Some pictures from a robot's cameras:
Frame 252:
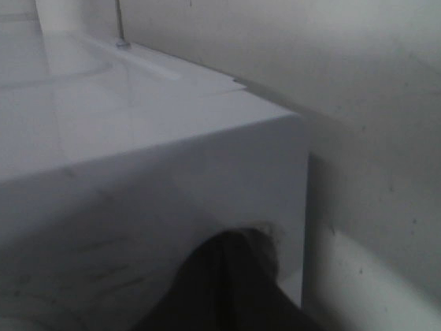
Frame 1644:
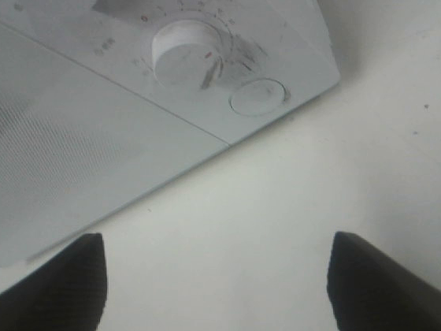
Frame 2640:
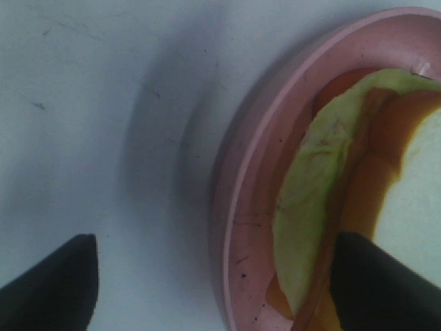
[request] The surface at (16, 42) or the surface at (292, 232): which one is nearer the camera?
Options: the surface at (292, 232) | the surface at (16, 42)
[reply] the surface at (16, 42)
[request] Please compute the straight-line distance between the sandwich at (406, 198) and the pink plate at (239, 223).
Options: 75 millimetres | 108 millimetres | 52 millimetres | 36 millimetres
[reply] 75 millimetres
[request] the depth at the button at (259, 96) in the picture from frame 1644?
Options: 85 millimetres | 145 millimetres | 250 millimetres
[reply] 250 millimetres
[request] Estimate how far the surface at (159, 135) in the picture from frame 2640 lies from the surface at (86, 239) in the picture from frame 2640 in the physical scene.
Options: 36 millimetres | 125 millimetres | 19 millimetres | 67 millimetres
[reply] 67 millimetres
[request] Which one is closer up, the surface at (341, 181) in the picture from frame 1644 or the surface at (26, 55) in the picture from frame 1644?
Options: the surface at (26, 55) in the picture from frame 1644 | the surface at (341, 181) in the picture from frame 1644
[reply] the surface at (26, 55) in the picture from frame 1644
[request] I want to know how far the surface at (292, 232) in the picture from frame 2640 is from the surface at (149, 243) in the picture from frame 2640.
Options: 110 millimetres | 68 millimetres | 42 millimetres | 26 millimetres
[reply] 68 millimetres
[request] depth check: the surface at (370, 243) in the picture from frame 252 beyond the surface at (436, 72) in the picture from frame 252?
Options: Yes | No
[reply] Yes
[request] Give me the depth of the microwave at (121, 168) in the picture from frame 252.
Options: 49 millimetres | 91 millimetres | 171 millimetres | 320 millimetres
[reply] 91 millimetres
